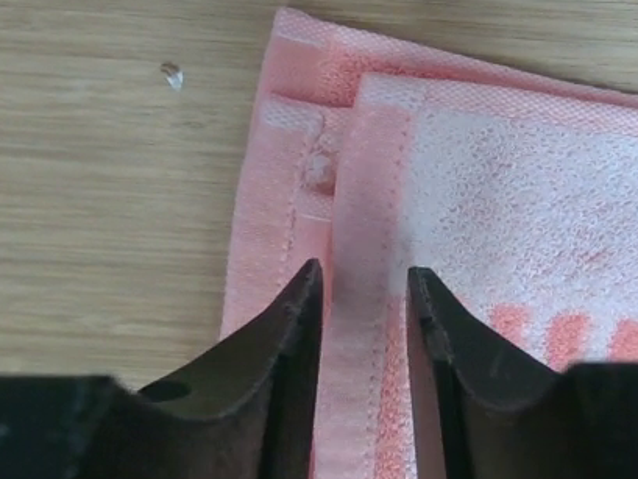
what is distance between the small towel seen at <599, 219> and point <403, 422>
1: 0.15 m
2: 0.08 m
2
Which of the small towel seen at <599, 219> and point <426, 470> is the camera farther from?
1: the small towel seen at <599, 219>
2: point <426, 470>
1
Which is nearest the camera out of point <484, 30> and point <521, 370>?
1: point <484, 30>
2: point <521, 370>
2
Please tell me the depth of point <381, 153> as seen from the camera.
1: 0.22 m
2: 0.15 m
2
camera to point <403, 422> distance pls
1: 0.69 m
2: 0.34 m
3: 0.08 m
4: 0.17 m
4
